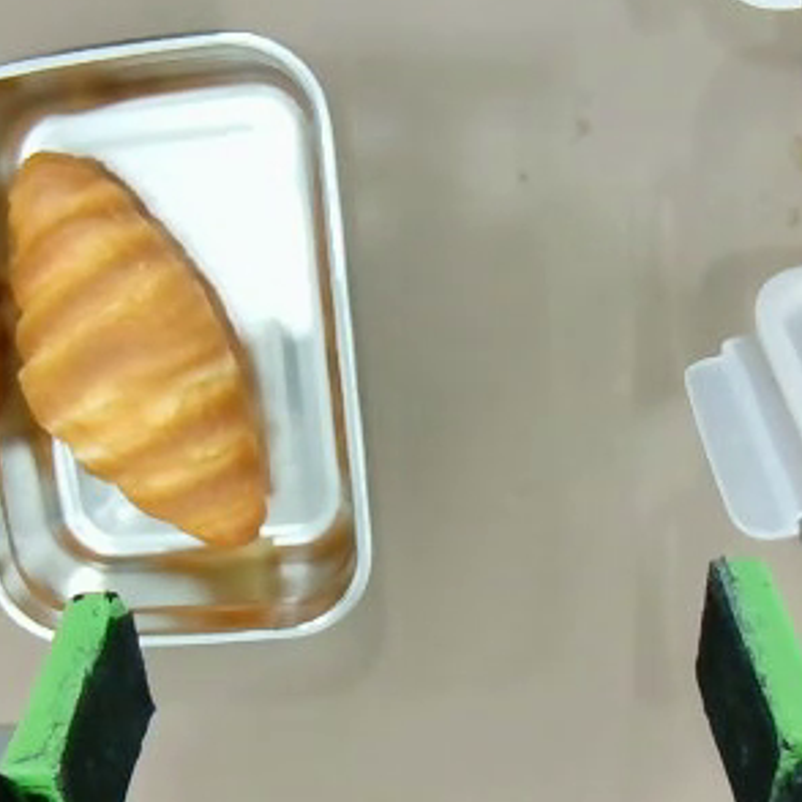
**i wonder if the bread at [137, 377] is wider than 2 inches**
Yes

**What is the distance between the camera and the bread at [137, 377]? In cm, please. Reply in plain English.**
The camera is separated from the bread at [137, 377] by 29.5 centimetres.

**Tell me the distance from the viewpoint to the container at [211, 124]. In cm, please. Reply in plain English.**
The distance from the camera to the container at [211, 124] is 32.0 centimetres.

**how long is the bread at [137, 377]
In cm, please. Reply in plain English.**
The longest measurement of the bread at [137, 377] is around 14.1 centimetres.

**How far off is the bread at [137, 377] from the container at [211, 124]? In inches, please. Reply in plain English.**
In the real scene, the container at [211, 124] and the bread at [137, 377] are separated by 3.5 inches, point to point.

